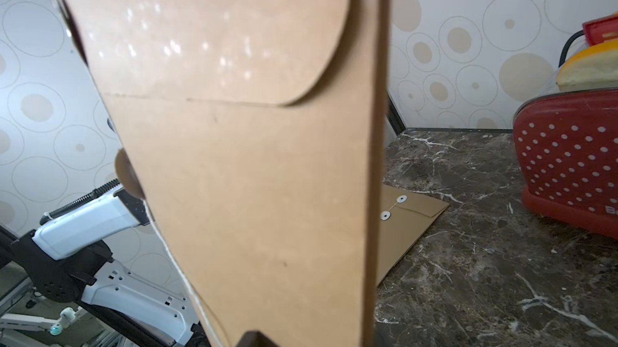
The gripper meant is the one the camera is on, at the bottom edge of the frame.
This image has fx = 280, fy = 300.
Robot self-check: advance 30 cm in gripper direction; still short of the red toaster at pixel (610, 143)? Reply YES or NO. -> NO
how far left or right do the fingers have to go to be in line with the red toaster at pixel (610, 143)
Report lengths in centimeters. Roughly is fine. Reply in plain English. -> The left/right gap between the gripper fingers and the red toaster at pixel (610, 143) measures 32 cm to the right.
